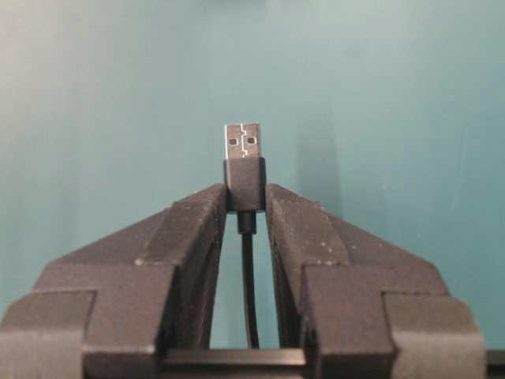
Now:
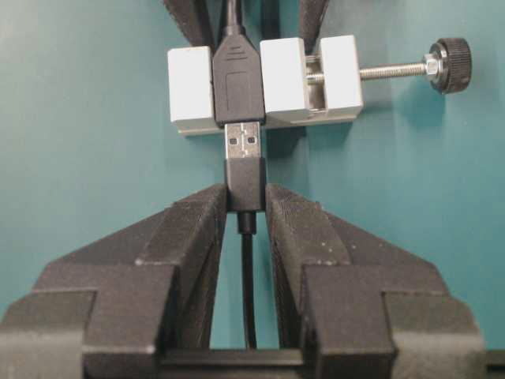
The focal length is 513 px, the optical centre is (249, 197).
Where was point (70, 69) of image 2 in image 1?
out of view
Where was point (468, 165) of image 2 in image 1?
out of view
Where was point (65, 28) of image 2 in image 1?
out of view
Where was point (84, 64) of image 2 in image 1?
out of view
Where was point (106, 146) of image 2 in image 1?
out of view
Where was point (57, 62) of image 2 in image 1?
out of view
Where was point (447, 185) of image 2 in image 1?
out of view
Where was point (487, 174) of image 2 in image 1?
out of view
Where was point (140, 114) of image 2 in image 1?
out of view
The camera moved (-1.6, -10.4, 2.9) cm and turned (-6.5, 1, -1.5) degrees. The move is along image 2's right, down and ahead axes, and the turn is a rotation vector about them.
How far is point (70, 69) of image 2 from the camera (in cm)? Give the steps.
In image 1: out of view, so can't triangulate
Depth ≈ 15.6 cm
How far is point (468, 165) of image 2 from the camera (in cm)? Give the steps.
In image 1: out of view, so can't triangulate
Depth ≈ 14.6 cm
